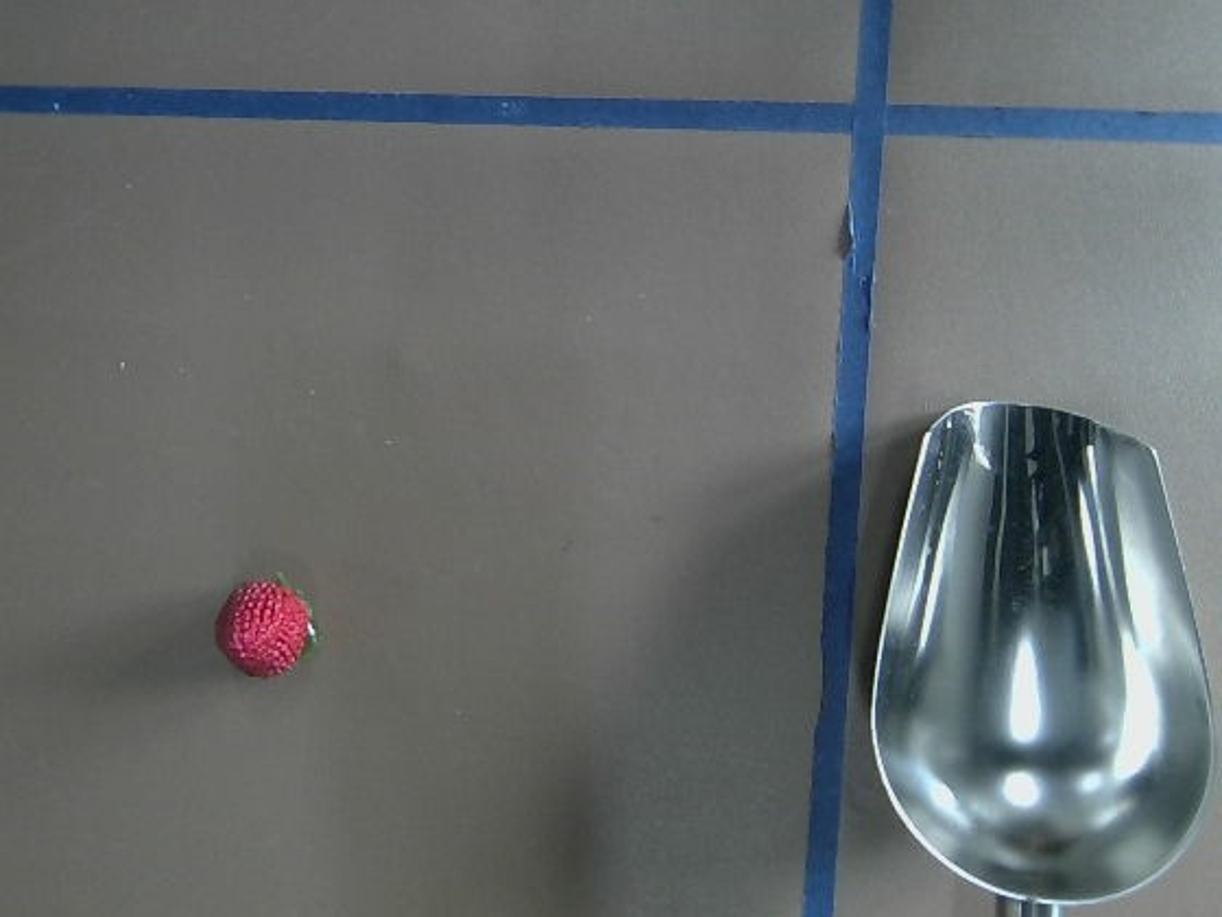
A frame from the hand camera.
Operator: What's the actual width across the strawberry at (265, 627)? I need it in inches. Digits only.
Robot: 1.2
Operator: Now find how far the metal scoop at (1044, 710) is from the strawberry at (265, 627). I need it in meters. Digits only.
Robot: 0.247
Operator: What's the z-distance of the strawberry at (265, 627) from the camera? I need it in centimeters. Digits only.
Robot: 33.4
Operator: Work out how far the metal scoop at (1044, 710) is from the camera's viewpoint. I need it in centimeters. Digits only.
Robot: 30.8
